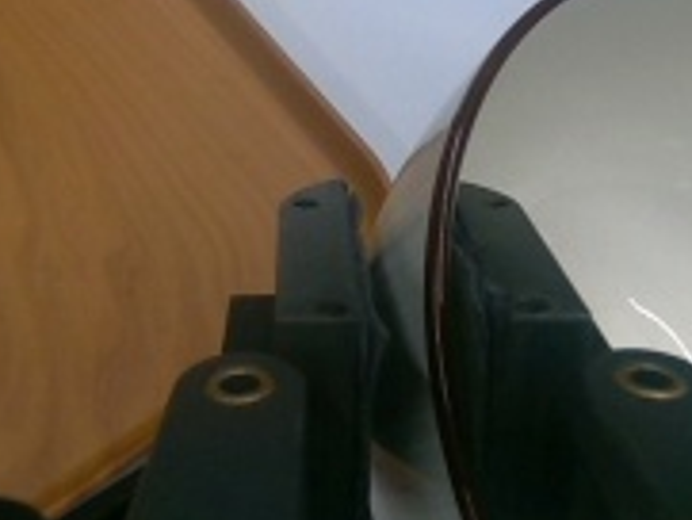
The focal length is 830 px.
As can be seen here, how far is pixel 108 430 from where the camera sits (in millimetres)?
212

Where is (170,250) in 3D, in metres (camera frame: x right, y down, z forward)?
(-0.050, -0.003, 0.234)

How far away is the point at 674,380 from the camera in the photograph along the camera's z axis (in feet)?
0.220

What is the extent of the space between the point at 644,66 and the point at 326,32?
0.542 feet

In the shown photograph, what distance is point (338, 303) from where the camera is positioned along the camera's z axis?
3.05 inches

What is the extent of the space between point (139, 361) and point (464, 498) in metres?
0.163

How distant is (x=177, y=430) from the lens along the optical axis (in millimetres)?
64

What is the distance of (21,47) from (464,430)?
0.226 m

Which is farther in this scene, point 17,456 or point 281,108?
point 281,108

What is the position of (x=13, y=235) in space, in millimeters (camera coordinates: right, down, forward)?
(-93, -7, 228)

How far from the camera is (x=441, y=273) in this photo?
0.083 metres

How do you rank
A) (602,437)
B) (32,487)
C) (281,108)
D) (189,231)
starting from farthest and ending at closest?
1. (281,108)
2. (189,231)
3. (32,487)
4. (602,437)

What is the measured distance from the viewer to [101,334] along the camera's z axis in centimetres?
22.1

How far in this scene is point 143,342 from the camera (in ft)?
0.730

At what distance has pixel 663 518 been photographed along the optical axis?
0.057 meters

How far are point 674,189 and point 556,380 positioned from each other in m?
0.094

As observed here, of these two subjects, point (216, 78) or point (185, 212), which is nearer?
point (185, 212)

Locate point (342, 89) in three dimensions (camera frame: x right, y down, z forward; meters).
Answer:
(-0.001, -0.056, 0.270)

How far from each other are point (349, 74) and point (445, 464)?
0.216 m

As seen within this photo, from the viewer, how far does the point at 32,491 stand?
203 mm

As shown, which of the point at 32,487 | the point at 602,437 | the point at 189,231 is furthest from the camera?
the point at 189,231

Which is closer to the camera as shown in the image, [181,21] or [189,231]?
[189,231]

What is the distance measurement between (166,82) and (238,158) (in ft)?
0.116
